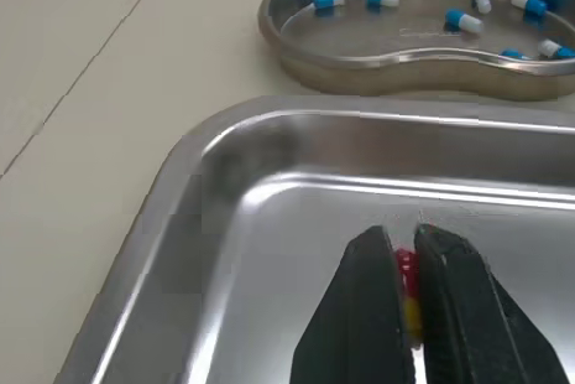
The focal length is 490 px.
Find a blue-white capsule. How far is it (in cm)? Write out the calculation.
Pixel: (456, 20)
Edges: (445, 15), (482, 26)
Span in pixels = sqrt((482 - 445)^2 + (26 - 15)^2) = 39 px
Physical span: about 2.2 cm
Depth = focal length * physical span / span in pixels = 490 * 2.2 / 39 = 27.6 cm
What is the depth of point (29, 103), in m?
0.237
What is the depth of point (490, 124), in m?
0.184
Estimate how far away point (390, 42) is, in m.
0.259
